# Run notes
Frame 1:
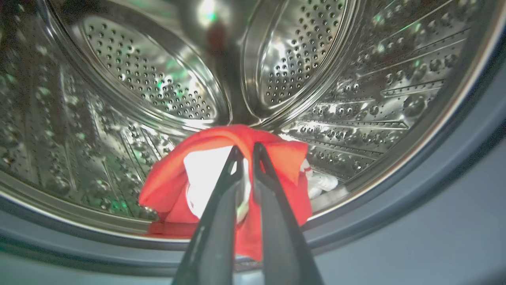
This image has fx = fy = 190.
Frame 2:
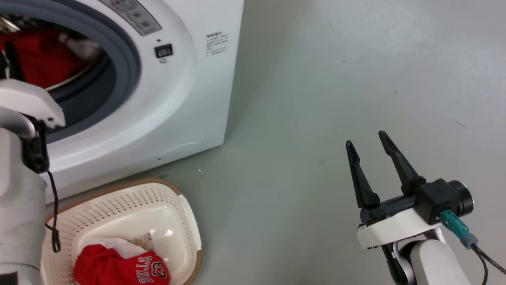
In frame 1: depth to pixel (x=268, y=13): 13.2 in.
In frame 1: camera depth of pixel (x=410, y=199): 5.6 in.
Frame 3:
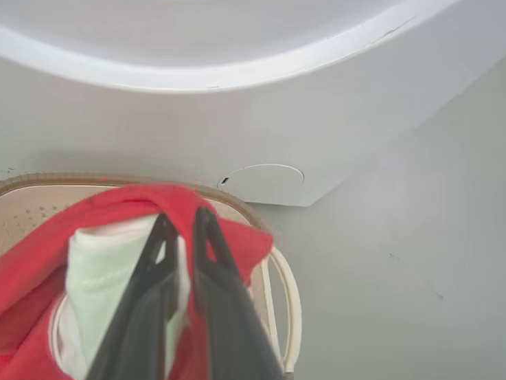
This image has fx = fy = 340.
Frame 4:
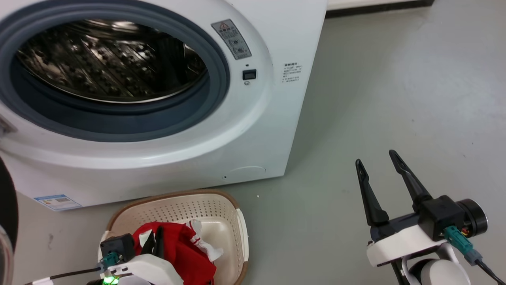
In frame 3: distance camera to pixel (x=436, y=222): 27.3 in.
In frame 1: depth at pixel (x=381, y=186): 6.6 in.
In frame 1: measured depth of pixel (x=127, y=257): 7.0 in.
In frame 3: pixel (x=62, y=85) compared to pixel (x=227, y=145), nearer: Pixel (x=62, y=85).
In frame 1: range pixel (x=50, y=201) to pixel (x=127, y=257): 3.2 in.
